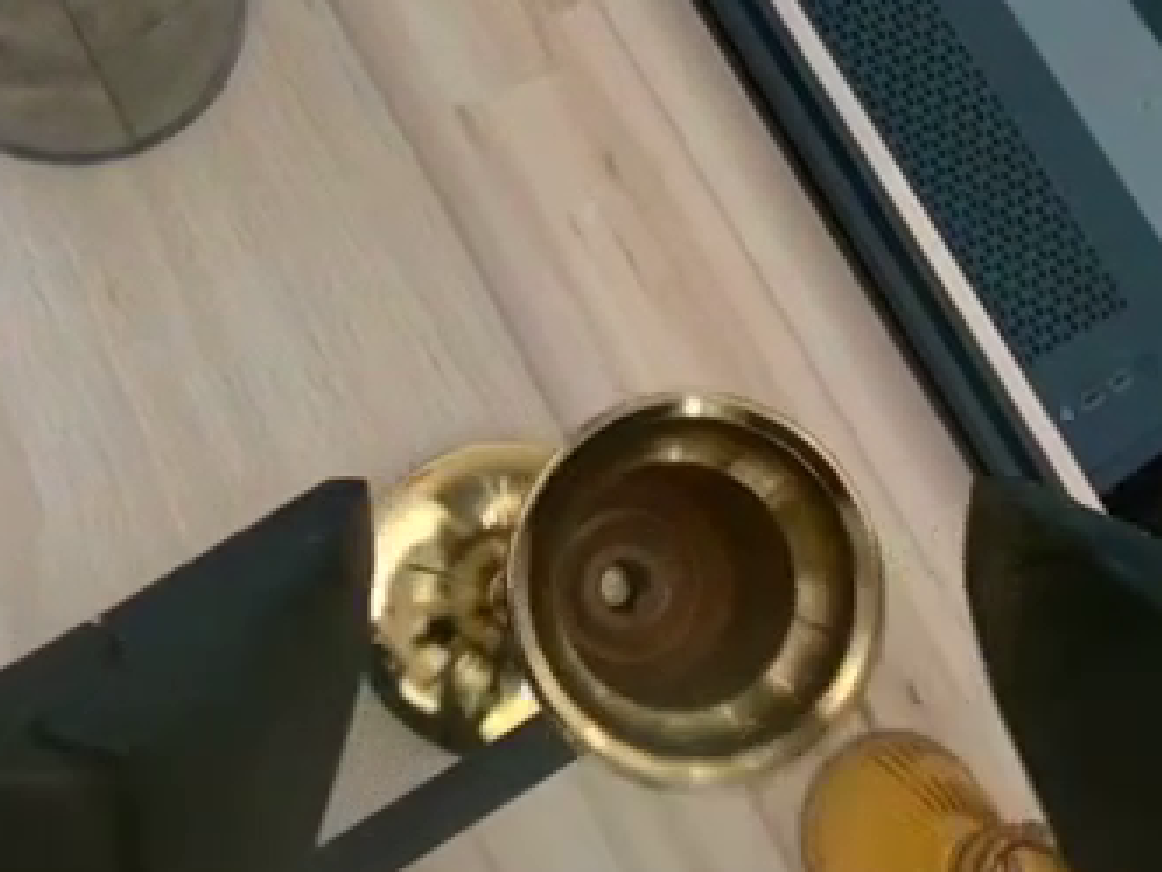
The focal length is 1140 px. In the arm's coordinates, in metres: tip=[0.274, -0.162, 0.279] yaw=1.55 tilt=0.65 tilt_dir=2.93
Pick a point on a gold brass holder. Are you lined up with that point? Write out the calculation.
Gold brass holder: at (684, 593)
Going straight down, the gripper lands at: (679, 521)
Error right in the picture ~ -0.001 m
Error up in the picture ~ -0.007 m
Picture right, in the arm's axes = (cos(yaw), sin(yaw)) = (cos(1.55), sin(1.55)) = (0.021, 1.000)
Picture up, in the arm's axes = (-sin(yaw), cos(yaw)) = (-1.000, 0.021)
Move = error right * picture right + error up * picture up = -0.001 * (0.021, 1.000) + (-0.007) * (-1.000, 0.021) = (0.007, -0.001) m
Target = tip + move = (0.274, -0.162) + (0.007, -0.001) = (0.281, -0.163) m
Distance to move = sqrt(0.007**2 + (-0.001)**2) = 0.007 m
Lined up (within 0.02 m)? 0.007 < 0.02, so yes
